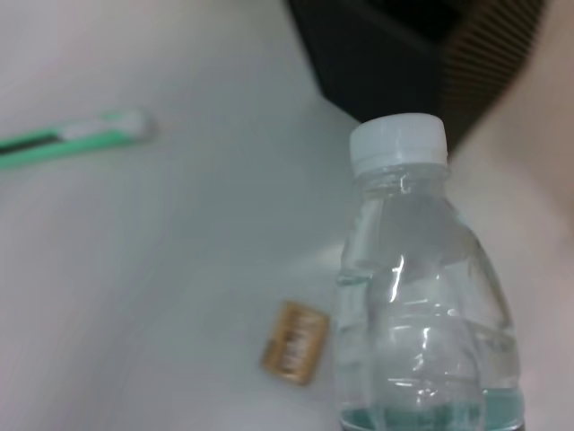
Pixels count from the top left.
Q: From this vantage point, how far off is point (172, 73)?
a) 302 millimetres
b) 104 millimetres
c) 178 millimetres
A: a
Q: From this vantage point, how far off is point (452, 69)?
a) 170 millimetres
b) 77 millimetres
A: a
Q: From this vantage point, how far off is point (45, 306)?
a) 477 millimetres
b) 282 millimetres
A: b
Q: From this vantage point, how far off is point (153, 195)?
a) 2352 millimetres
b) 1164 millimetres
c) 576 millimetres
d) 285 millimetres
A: d
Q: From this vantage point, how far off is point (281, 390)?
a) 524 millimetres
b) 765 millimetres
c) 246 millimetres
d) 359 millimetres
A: c
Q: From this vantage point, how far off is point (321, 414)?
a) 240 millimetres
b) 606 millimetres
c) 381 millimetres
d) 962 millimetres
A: a
